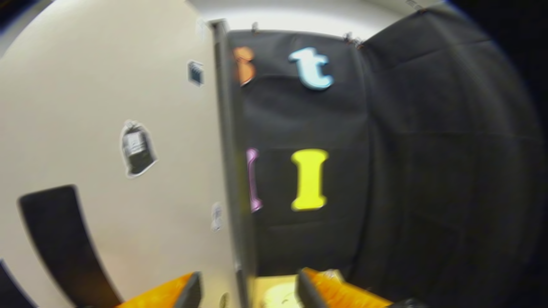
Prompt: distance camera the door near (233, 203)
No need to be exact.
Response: approximately 362 mm

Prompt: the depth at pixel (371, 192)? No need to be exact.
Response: approximately 925 mm

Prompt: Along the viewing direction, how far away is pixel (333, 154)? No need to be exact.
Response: approximately 914 mm

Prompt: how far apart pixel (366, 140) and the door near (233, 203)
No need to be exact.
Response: approximately 791 mm

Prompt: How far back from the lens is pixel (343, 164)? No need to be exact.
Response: approximately 921 mm

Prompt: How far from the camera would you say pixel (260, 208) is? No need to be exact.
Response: approximately 861 mm

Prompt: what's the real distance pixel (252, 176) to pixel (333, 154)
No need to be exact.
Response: approximately 374 mm

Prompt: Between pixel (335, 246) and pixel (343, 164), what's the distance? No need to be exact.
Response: approximately 463 mm

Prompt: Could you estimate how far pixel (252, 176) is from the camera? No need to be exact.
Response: approximately 854 mm

